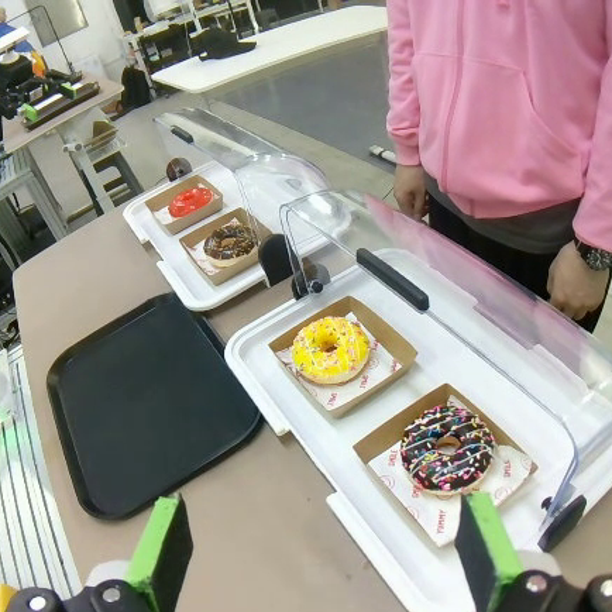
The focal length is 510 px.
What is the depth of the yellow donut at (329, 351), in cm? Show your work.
Physical size ≈ 9.2 cm
Edges: (292, 351), (368, 351)
Apparent size = 368 − 292 = 76 px
Distance from the camera = focal length × physical size / apparent size = 510 × 9.2 / 76 = 61.7 cm
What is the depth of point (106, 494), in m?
0.582
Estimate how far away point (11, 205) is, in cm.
243.7
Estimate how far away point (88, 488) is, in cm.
59.3
